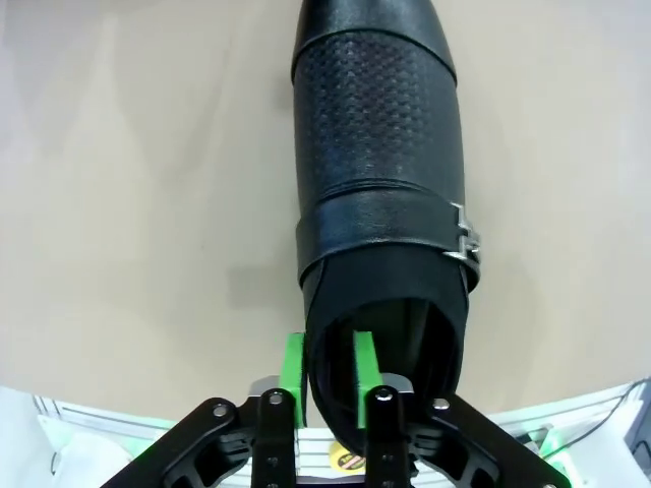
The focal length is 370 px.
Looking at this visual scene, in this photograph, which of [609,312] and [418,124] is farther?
[609,312]

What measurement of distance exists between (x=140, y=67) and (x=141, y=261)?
0.405 feet

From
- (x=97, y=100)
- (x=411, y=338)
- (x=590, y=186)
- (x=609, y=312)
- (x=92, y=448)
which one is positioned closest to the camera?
(x=411, y=338)

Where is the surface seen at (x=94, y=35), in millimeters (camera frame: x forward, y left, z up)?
(172, 147, 138)

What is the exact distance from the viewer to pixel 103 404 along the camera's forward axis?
0.861ft

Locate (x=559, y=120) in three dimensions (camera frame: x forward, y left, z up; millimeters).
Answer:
(199, -153, 87)

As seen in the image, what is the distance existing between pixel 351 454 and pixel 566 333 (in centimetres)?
31.9

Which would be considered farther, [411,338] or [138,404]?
[138,404]

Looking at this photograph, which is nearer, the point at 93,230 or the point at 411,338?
the point at 411,338

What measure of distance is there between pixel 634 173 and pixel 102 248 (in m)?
0.393

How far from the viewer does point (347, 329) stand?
141 mm

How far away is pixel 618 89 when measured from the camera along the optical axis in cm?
18.9

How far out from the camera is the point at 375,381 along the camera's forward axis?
0.365ft

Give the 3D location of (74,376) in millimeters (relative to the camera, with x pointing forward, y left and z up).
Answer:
(253, 216, -106)

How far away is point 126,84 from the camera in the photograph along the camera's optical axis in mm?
185

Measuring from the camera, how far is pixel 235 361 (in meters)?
0.248

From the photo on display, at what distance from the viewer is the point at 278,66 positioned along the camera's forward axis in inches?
7.39

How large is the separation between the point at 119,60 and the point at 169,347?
19.6cm

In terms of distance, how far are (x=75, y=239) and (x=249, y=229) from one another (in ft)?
0.420

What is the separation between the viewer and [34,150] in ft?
0.636

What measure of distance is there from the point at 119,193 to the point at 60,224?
58 mm

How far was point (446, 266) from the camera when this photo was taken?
5.02 inches

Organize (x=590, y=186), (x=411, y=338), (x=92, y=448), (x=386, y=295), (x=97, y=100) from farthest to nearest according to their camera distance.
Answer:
(x=92, y=448) → (x=590, y=186) → (x=97, y=100) → (x=411, y=338) → (x=386, y=295)
